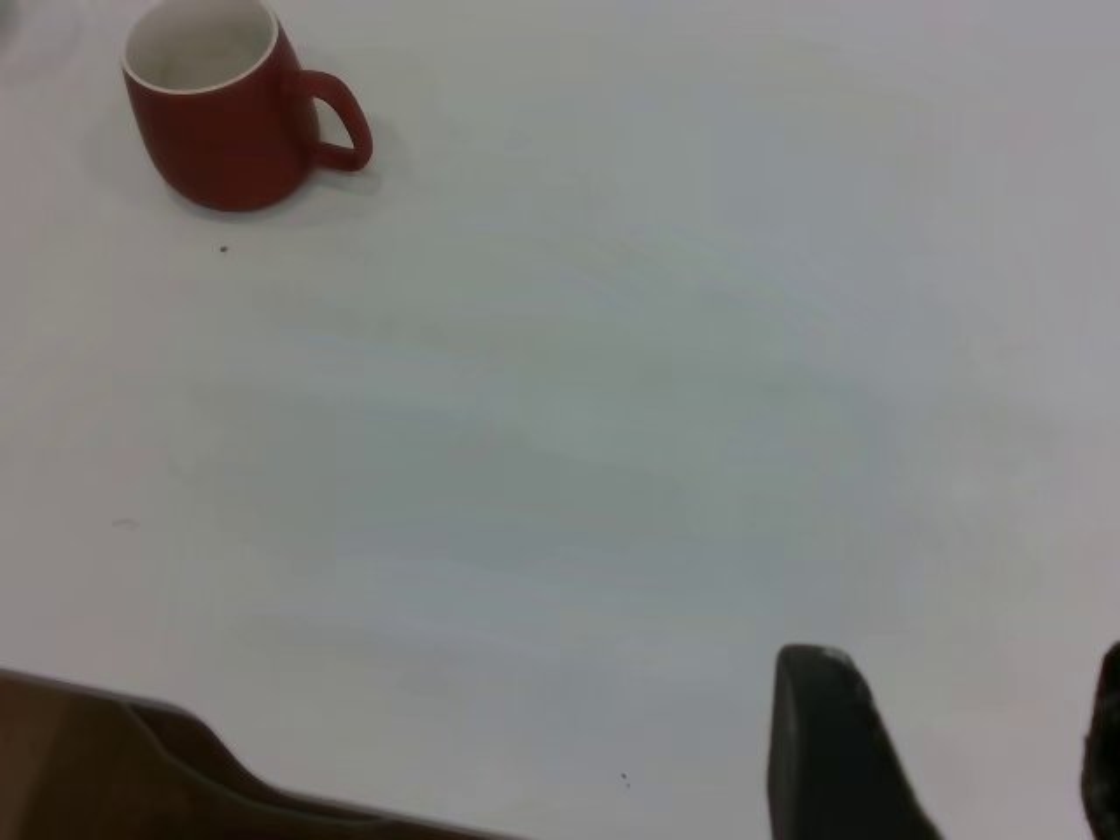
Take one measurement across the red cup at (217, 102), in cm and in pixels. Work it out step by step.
True size ≈ 8.8 cm
Opposite edges: (142, 132), (302, 69)
Apparent size = √((302 - 142)² + (132 - 69)²) = 172 px
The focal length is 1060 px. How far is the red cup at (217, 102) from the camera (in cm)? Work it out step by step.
Distance = focal length × true size / apparent size = 1060 × 8.8 / 172 = 54.2 cm
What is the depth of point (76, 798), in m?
1.124
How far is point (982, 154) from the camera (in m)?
0.603
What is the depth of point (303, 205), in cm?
59.9
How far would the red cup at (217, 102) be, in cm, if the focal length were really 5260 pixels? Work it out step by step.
Distance = focal length × true size / apparent size = 5260 × 8.8 / 172 = 269.1 cm
